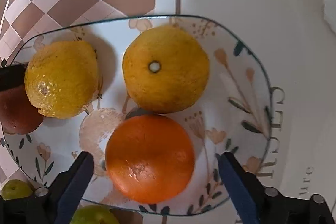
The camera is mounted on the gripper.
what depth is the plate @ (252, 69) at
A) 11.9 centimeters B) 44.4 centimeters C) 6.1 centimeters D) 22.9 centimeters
A)
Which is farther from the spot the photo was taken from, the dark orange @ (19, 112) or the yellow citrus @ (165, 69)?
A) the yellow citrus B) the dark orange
B)
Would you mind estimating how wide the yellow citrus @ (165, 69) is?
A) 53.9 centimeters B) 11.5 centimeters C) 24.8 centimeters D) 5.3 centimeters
D)
